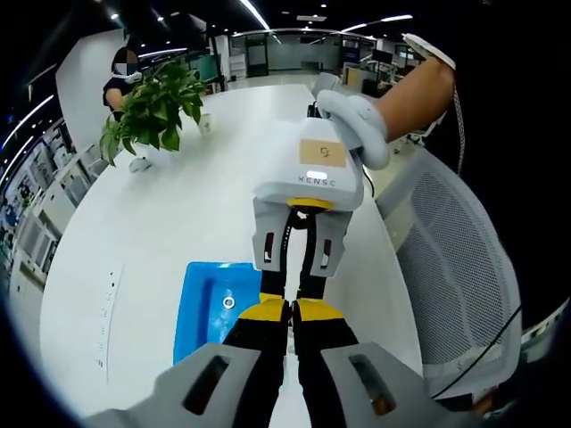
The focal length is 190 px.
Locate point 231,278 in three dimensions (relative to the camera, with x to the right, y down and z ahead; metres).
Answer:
(-0.091, 0.100, 0.275)

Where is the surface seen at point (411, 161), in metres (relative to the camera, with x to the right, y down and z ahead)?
(0.240, -0.105, 0.303)

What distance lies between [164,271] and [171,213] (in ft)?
0.51

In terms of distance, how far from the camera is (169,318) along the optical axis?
0.764 feet

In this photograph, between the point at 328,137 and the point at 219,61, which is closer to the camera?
the point at 328,137

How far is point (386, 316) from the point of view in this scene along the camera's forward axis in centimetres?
23.5

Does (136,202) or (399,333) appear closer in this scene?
(399,333)

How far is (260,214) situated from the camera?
0.522ft

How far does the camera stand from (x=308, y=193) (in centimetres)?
9.7

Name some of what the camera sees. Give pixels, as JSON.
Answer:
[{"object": "mesh office chair", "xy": [455, 268]}]

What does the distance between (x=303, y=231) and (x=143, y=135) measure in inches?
19.48

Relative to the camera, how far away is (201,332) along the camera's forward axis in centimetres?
22.2

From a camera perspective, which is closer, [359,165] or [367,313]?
[359,165]

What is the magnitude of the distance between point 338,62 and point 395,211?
6.45m

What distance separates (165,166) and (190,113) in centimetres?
20.6

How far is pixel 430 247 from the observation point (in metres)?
0.28

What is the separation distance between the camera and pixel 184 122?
2.758 ft

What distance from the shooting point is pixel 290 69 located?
15.564 ft
